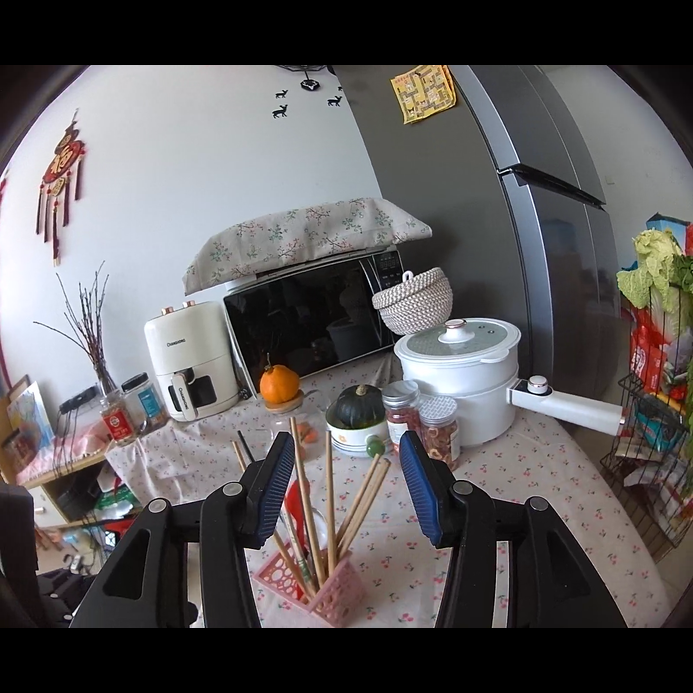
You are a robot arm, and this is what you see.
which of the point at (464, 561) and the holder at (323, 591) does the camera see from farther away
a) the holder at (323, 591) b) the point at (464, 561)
a
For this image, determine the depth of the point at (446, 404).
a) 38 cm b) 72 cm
a
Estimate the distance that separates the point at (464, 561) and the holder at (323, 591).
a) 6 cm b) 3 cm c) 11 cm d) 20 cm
d
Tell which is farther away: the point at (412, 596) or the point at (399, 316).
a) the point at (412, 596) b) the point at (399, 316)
b
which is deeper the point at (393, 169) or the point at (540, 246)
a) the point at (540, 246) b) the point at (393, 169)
b
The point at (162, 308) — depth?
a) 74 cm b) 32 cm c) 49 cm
a
